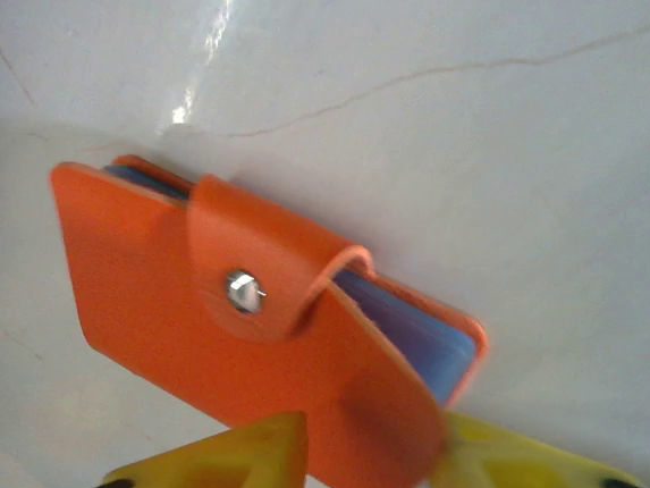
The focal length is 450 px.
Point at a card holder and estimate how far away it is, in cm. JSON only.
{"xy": [342, 345], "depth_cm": 8.6}
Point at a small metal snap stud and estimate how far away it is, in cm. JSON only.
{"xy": [245, 294], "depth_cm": 8.6}
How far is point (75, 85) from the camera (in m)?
0.103
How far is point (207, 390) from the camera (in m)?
0.115
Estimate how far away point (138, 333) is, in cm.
11.5
